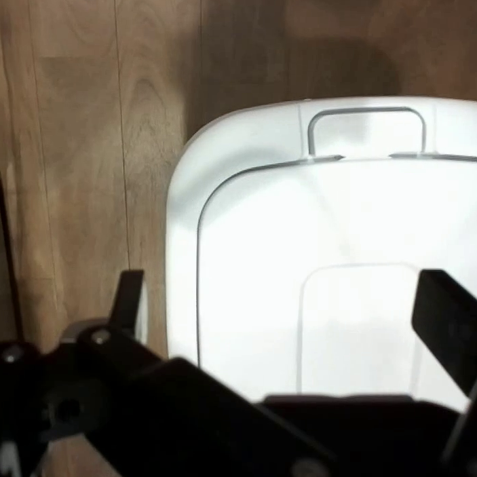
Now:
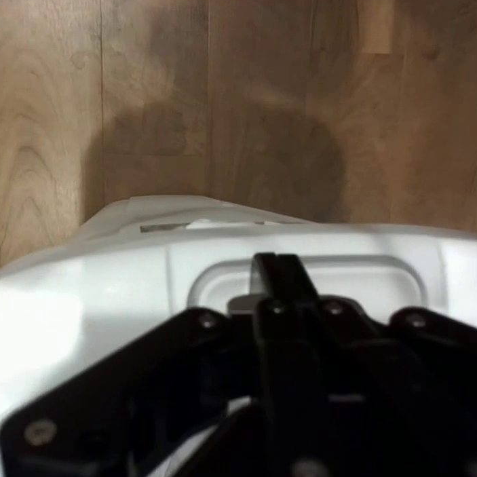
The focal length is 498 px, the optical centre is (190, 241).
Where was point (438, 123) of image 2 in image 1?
out of view
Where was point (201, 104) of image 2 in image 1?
[280, 39]
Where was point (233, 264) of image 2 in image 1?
[329, 112]
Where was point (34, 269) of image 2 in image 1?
[237, 115]
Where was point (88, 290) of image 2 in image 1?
[262, 123]
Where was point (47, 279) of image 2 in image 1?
[244, 119]
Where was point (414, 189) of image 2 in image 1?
hidden
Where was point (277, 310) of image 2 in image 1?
on the gripper
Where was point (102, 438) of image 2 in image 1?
on the gripper
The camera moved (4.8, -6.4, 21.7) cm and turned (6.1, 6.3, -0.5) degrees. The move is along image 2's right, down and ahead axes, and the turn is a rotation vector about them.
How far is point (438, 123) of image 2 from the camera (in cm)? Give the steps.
In image 1: out of view, so can't triangulate
Depth: about 78.4 cm
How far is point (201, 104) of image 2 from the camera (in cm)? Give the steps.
In image 1: (280, 39)
Lens distortion: small
With the camera's turn undone = (280, 39) rotated by (-6.1, -6.3, 0.5) degrees = (224, 101)
Parallax in x = 224 - 201 = 23 px
Pixels from centre = 224 - 190 = 34 px
Depth = (focal length * move right - pixels from centre * move ahead) / parallax = (498 * 4.8 - 34 * 21.7) / 23 = (2390.4 - 737.8) / 23 = 1652.6 / 23 = 71.9 cm
